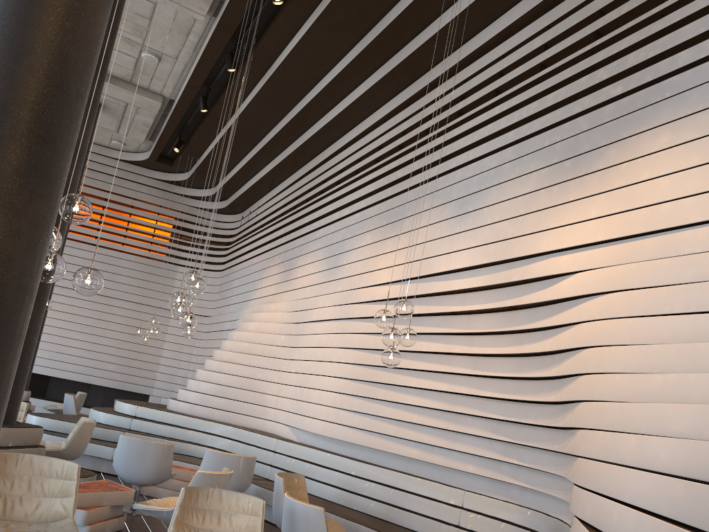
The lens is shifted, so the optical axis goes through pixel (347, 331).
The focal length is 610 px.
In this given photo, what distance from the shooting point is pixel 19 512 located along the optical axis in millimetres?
3863

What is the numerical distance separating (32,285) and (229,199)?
12.3 m

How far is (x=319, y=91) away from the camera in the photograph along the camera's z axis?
8299 millimetres

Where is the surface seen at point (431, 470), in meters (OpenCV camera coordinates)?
(0.86, 1.42, 6.27)

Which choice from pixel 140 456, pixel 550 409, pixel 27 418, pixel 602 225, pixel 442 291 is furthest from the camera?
pixel 27 418

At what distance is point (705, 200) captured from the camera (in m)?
3.50

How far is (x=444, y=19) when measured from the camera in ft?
20.3

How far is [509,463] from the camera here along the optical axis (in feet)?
18.8

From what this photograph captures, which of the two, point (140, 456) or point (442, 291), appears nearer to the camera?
point (442, 291)

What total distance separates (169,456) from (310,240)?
407 cm

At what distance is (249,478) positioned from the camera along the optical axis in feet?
21.8

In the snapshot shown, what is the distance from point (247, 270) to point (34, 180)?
33.2ft

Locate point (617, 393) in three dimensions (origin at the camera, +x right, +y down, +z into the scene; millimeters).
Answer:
(1620, 369, 3656)

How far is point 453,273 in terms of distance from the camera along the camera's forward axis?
5.68 meters

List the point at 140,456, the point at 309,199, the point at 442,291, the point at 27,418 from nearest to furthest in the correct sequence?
the point at 442,291, the point at 140,456, the point at 27,418, the point at 309,199

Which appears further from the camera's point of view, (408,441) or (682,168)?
(408,441)

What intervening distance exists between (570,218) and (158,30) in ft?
22.7

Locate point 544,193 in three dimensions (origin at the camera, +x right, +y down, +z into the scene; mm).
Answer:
(1528, -1073, 4731)

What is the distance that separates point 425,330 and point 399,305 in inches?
43.2

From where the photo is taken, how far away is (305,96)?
885 centimetres

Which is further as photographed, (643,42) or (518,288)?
(518,288)

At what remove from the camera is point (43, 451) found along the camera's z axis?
5.89m

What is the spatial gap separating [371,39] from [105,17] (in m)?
5.56
